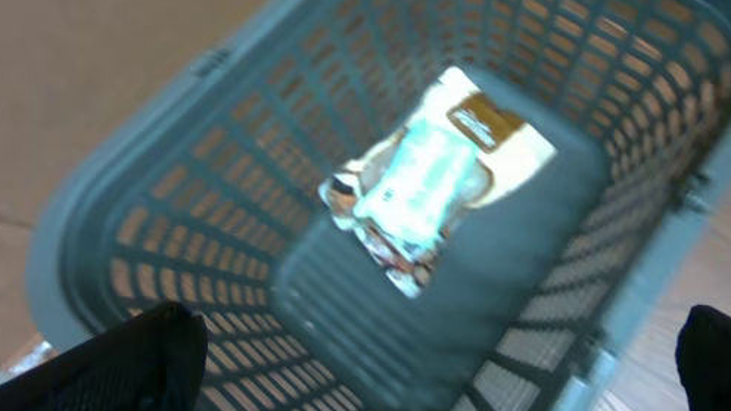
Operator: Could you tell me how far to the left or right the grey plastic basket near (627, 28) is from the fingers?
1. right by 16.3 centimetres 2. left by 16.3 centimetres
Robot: 1
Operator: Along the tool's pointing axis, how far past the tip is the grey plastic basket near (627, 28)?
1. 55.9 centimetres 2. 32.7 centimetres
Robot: 2
